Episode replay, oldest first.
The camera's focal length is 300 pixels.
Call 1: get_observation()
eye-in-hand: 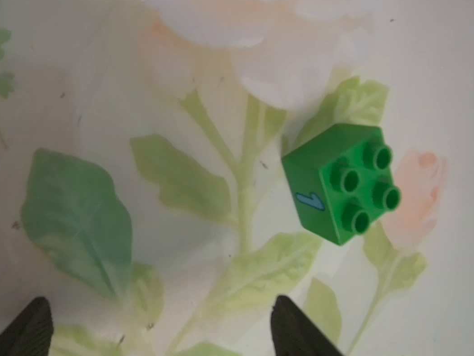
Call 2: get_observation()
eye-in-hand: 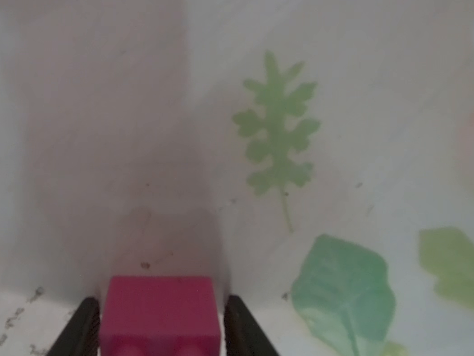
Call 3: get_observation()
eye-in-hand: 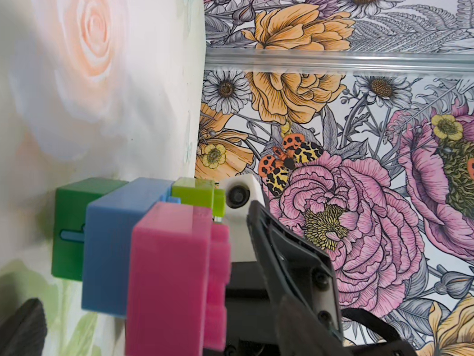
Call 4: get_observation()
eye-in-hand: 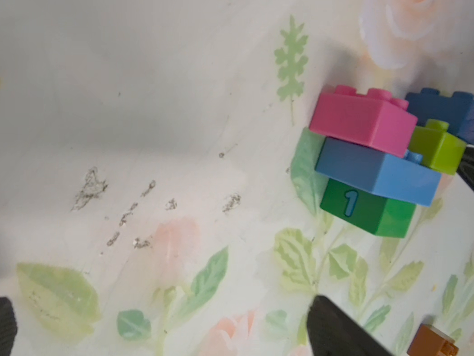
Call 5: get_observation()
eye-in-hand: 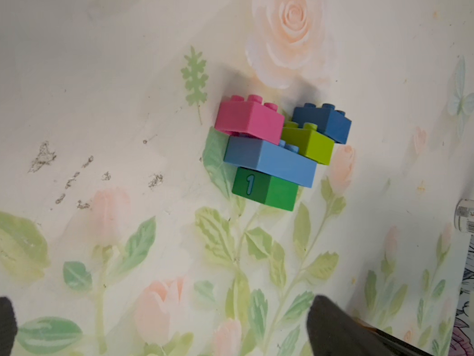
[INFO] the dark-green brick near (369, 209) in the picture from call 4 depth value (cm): 18.0
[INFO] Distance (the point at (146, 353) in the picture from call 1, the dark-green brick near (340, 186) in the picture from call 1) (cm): 9.0
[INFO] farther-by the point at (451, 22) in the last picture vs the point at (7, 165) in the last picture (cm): 34.5
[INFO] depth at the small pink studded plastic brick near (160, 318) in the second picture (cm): 8.5
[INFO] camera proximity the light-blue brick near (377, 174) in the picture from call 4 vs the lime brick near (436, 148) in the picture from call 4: light-blue brick
